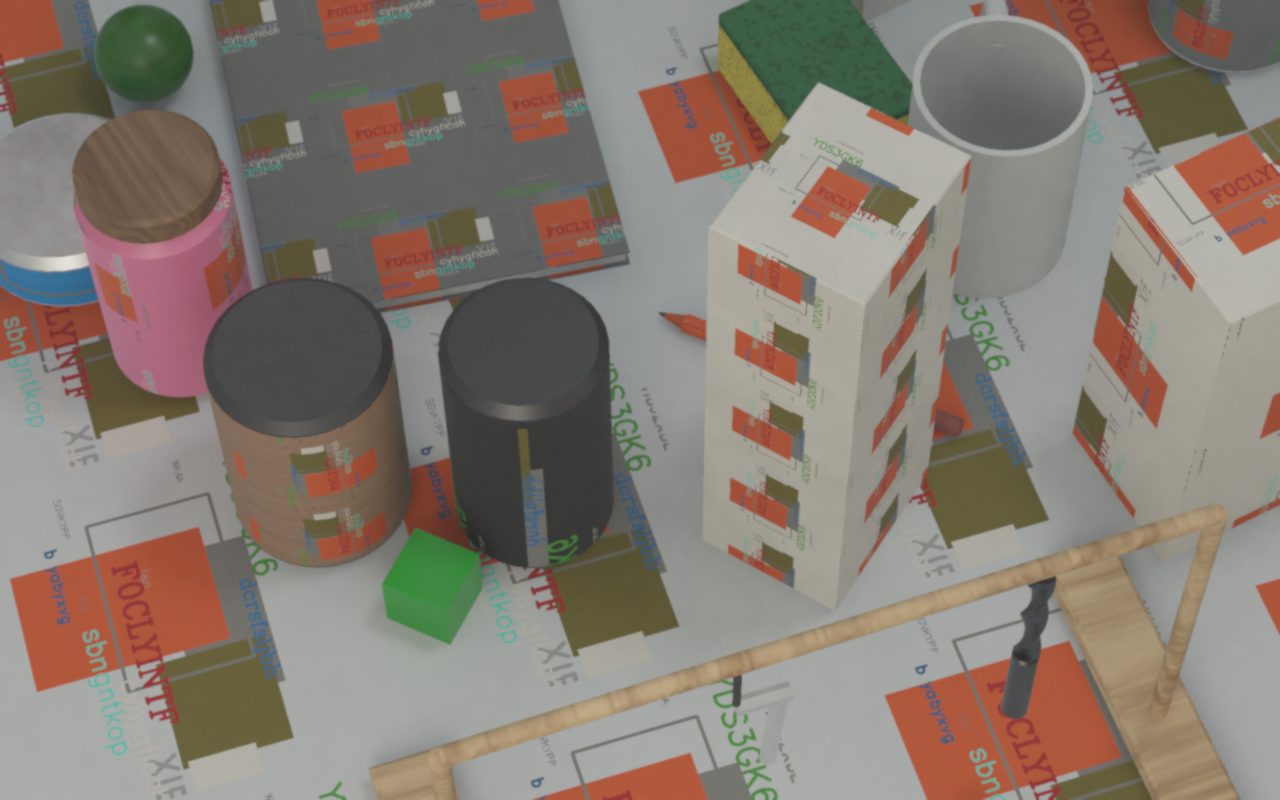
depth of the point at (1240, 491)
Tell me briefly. 123 cm, roughly.
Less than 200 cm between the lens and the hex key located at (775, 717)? Yep
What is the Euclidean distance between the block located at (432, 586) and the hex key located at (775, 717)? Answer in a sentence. That's roughly 19 cm.
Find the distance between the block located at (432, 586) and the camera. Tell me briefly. Estimated at 121 cm.
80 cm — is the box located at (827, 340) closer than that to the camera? Nope
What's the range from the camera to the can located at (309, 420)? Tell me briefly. 116 cm.
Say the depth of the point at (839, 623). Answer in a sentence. The camera is 104 cm from the point at (839, 623).
